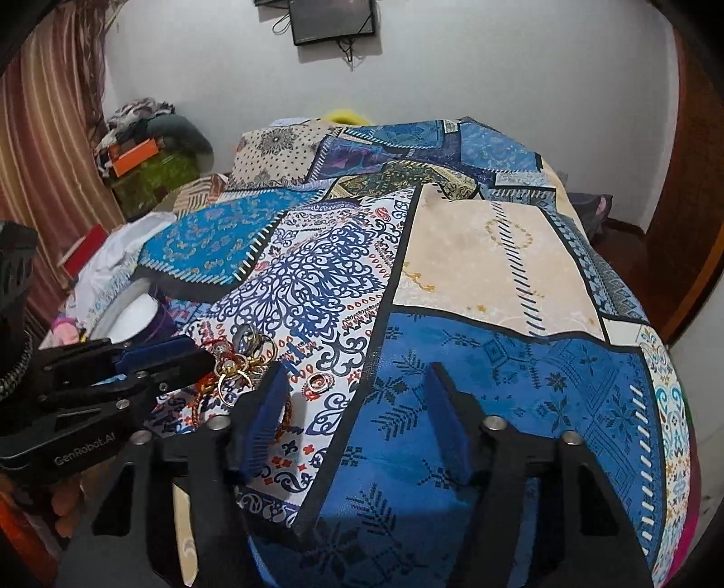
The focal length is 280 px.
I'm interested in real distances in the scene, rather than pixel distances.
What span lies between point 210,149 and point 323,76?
868mm

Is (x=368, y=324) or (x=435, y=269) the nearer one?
(x=368, y=324)

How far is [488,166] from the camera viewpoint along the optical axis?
20.20 inches

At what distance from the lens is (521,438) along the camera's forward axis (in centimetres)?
6.5

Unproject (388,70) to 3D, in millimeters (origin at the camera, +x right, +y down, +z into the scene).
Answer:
(171, -1106, 1011)

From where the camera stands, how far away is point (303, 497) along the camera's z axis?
0.081m

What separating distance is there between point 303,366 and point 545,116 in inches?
64.46

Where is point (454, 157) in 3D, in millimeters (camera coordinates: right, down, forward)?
(231, -323, 548)

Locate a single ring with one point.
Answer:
[319,383]

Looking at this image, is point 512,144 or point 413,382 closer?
point 413,382

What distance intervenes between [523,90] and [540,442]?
1.580 metres

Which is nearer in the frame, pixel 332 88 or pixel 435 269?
pixel 435 269

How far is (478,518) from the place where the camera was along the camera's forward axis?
42mm

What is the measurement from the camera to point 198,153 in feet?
4.648

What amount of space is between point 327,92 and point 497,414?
5.028 ft

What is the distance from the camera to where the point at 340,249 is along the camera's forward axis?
208 mm

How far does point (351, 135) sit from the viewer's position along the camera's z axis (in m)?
0.624

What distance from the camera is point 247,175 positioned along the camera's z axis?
579 mm
